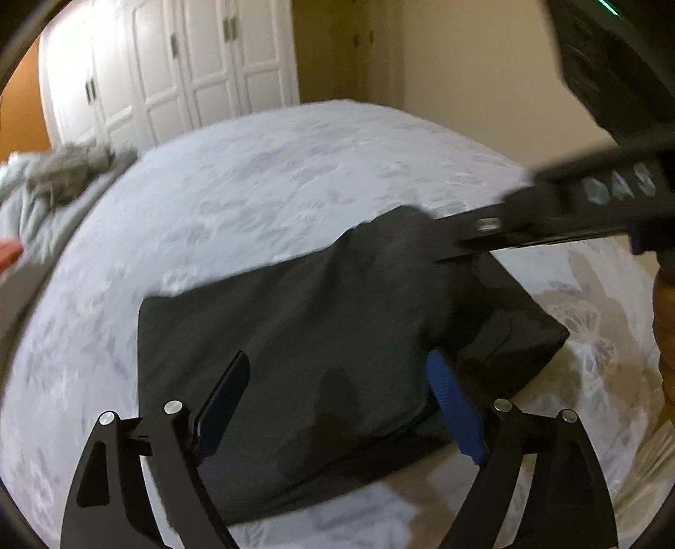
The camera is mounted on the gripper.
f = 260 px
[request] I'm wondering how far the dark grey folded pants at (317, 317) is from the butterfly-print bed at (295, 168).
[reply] 0.391 metres
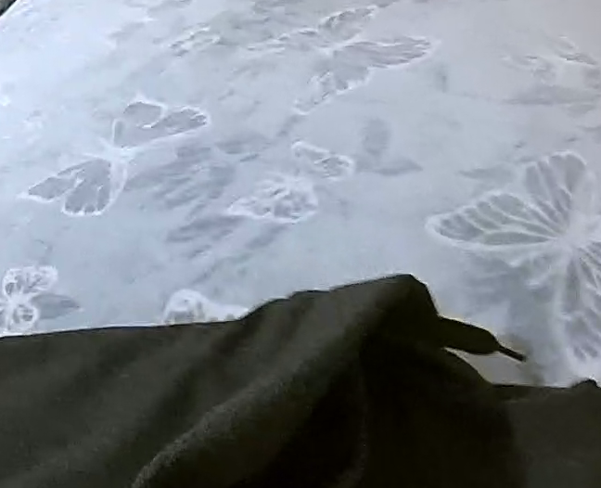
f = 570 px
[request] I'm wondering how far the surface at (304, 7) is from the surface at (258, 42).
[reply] 0.069 metres
